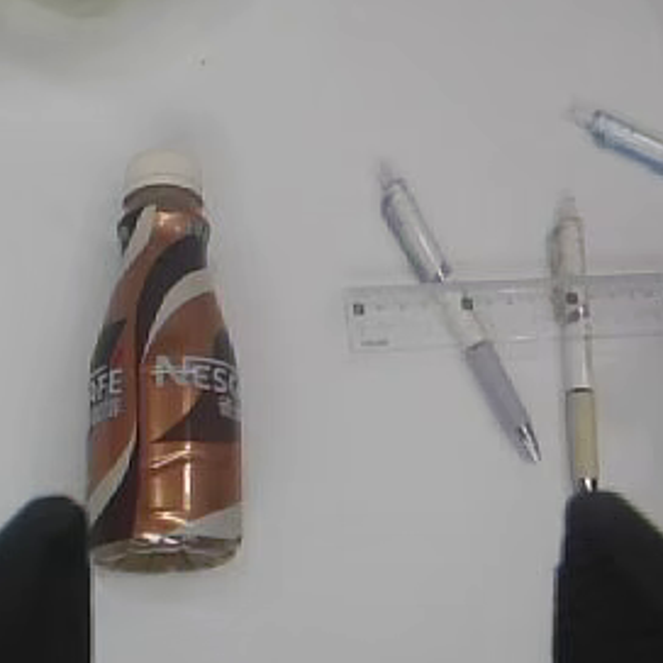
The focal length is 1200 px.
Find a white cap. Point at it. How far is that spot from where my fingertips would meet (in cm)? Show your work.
Where the fingertips would meet: pixel (326, 581), depth ≈ 12.0 cm
White cap: pixel (152, 169), depth ≈ 48.3 cm
Ahead = object depth − fingertip depth = 48.3 − 12.0 = 36.3 cm
Right of the fingertips ≈ -6.3 cm
Down from the fingertips ≈ -7.0 cm
Straight-line distance = √(ahead² + right² + down²) = √(36.3² + (-6.3)² + (-7.0)²) = 37.5 cm
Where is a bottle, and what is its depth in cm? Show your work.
Position in the image: (164, 493)
Edges: (91, 361), (235, 361)
Apparent size = 235 − 91 = 144 px
Physical size ≈ 5.4 cm
Depth = focal length × physical size ÷ apparent size = 1200 × 5.4 ÷ 144 = 45.0 cm
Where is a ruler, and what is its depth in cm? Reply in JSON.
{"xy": [391, 318], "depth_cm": 52.0}
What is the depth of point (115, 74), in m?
0.540
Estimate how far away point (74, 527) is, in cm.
11.1
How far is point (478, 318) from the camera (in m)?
0.527
